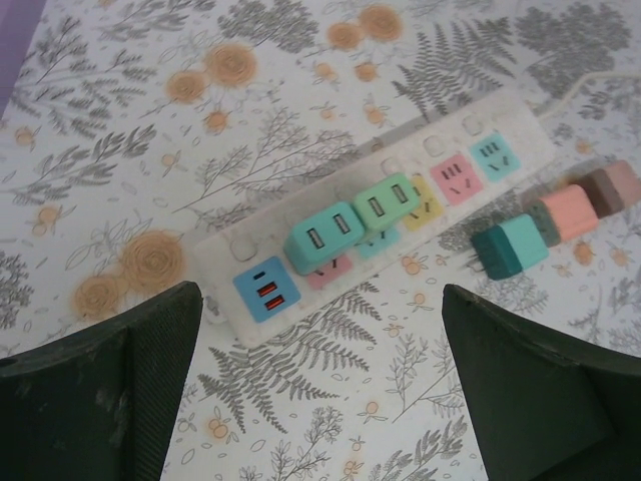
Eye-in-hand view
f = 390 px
Query: are my fingertips left of the white power strip?
Result: Nope.
Query: Would the gripper's fingertips need to travel more than 0.2 metres in a straight line to reach the teal plug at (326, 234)?
Result: Nope.
